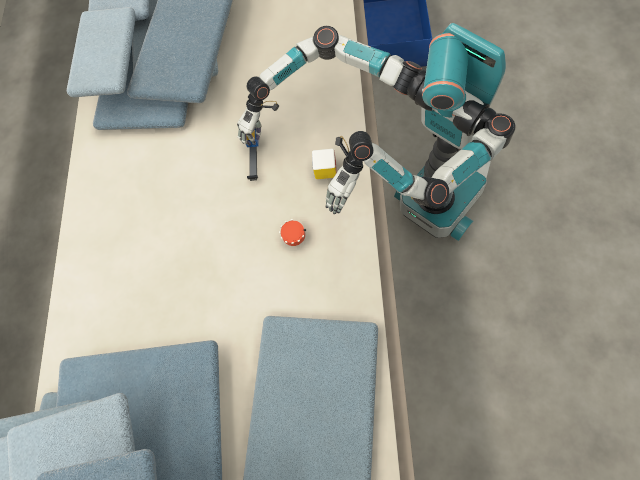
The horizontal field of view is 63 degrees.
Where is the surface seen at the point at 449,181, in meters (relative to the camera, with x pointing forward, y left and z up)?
(1.732, -0.432, 0.195)

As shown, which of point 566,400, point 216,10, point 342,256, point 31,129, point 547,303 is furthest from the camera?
point 31,129

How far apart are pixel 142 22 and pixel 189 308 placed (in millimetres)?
1368

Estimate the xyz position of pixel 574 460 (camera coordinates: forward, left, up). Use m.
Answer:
(2.408, -1.181, -1.024)

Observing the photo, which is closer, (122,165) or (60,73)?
(122,165)

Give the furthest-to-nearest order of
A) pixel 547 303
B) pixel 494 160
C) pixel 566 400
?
1. pixel 494 160
2. pixel 547 303
3. pixel 566 400

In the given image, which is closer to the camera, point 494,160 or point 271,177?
point 271,177

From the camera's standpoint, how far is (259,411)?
69.61 inches

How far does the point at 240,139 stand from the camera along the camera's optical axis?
2.11 meters

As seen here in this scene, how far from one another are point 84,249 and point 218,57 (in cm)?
104.8

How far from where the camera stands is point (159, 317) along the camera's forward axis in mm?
1974

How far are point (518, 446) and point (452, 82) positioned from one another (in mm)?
1768

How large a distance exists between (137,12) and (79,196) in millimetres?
855

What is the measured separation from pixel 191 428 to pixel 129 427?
0.734 feet

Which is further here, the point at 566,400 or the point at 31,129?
the point at 31,129

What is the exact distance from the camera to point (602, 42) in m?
3.21

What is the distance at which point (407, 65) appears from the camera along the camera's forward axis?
6.211 feet

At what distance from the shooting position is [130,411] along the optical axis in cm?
175.9

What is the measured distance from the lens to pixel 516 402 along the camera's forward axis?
2523 millimetres

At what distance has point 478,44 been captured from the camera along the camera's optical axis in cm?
164.2

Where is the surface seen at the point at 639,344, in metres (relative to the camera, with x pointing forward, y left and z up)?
(2.559, -1.576, -0.516)

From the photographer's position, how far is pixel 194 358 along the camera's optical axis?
5.910 feet

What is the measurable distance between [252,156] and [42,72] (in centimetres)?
232.5
